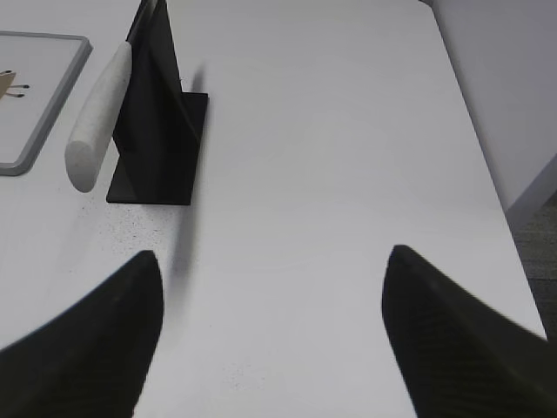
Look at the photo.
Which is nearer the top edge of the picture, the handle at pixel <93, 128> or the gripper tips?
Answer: The handle at pixel <93, 128>.
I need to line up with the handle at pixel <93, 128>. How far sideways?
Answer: 10.7 centimetres to the left.
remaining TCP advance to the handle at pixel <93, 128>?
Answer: 15.5 centimetres.
